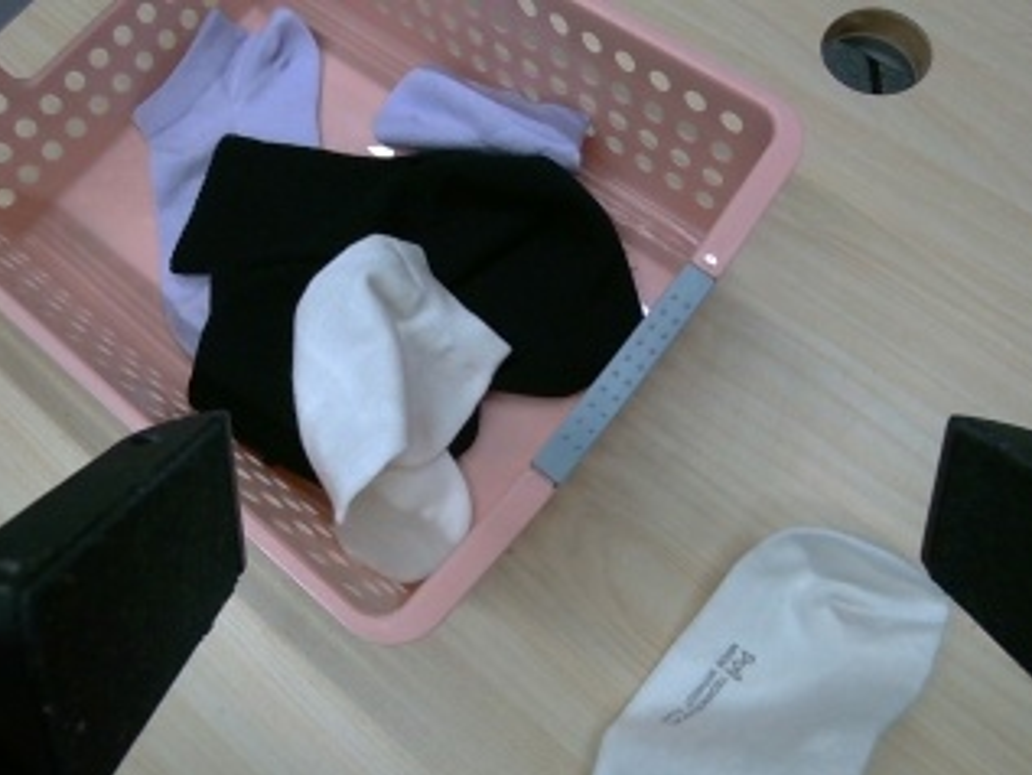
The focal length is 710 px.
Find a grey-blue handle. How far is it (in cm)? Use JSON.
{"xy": [603, 398], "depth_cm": 20.5}
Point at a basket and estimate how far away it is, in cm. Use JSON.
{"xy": [1, 154], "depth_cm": 30.5}
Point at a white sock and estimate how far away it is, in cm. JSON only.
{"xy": [776, 691], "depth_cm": 25.3}
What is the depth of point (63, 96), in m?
0.312
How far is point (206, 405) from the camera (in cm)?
27.3
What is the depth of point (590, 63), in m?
0.267
